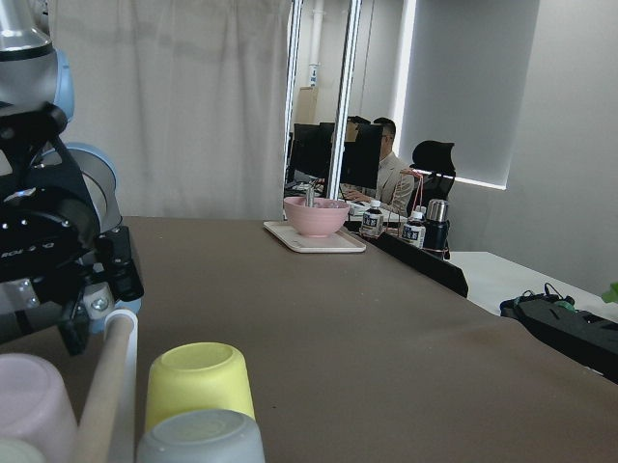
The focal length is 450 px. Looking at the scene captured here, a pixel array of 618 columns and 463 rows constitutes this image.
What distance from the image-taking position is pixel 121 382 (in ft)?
0.778

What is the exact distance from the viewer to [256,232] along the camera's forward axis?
129.0 centimetres

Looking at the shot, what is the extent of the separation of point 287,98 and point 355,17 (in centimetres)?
65.4

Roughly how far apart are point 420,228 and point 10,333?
101.9 cm

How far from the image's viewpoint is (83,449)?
0.609 feet

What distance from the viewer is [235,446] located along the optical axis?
8.02 inches

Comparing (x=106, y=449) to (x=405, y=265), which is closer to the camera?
(x=106, y=449)

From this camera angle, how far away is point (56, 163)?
358 millimetres

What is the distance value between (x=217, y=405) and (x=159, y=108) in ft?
5.814

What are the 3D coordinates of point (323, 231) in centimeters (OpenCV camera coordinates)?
(3.6, 0.3, 126.2)

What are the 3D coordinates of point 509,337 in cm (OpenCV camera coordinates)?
(33.1, 17.8, 74.2)

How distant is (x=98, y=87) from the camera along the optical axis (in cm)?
174.5

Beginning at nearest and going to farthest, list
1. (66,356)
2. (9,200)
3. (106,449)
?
(106,449)
(9,200)
(66,356)

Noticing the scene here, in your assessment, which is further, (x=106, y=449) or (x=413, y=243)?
(x=413, y=243)

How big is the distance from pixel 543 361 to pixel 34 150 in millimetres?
704

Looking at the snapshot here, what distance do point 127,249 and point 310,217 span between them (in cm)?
88.3

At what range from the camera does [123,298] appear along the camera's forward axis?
0.371 m

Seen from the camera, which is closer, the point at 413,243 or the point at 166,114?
the point at 413,243

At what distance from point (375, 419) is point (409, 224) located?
80.9cm

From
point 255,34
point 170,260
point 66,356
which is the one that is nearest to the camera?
point 66,356

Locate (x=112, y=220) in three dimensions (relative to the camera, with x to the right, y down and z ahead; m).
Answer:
(-0.209, -0.010, 0.471)

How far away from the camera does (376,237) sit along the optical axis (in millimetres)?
1349

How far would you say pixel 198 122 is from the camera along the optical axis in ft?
6.232
